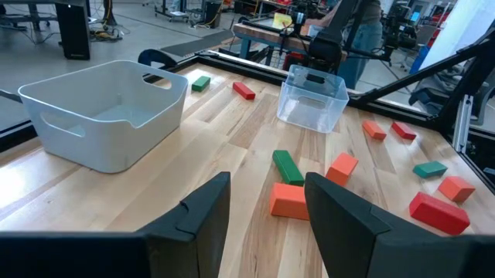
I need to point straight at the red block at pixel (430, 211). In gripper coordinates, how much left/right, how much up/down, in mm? right by 242 mm, down by 154 mm
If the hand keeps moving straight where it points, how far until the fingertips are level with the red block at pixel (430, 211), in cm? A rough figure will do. 20 cm
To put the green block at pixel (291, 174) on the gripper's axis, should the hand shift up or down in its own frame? down
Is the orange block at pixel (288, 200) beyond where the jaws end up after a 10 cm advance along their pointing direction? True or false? true
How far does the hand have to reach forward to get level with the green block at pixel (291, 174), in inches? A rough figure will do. 9 in
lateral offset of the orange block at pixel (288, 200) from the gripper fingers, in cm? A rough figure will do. right by 4 cm
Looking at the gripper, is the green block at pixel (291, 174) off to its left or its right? right
